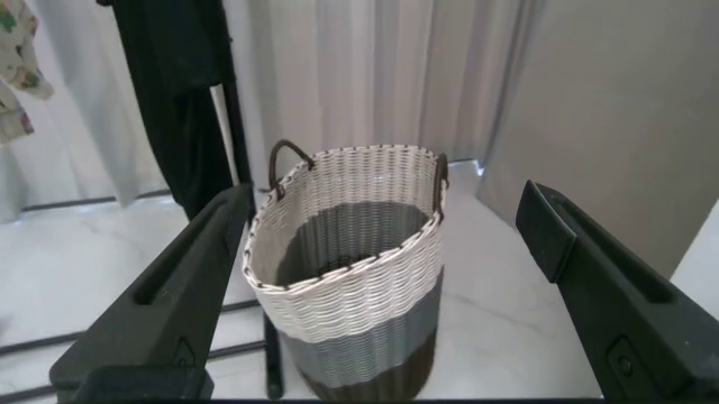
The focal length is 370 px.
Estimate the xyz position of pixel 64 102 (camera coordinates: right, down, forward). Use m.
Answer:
(-0.995, -0.342, 1.225)

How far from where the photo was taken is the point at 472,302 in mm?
1009

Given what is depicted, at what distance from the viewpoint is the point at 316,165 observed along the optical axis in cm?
79.7

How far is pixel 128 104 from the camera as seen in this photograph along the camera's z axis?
1311mm

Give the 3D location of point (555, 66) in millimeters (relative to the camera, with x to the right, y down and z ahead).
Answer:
(644, -440, 1162)

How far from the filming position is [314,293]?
476mm

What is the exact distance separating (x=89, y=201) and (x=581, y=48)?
71.26 inches

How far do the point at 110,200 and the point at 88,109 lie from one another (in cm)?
35.9

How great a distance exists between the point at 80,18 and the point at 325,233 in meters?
1.05

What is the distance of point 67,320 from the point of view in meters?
0.95

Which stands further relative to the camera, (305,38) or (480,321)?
(305,38)

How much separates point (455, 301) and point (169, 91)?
85.2cm

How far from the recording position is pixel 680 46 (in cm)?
82.6

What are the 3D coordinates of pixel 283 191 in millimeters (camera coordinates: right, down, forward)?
(-137, -22, 685)

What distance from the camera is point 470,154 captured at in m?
1.73

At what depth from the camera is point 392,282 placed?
0.53 meters

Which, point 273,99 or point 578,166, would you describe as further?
point 273,99

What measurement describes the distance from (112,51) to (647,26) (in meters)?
1.58

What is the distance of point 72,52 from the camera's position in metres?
1.16

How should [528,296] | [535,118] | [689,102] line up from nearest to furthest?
[689,102], [528,296], [535,118]

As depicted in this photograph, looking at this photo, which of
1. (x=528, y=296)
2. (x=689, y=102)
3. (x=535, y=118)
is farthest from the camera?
(x=535, y=118)

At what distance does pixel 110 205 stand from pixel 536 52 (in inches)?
65.03

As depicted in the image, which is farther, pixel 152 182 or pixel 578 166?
pixel 152 182
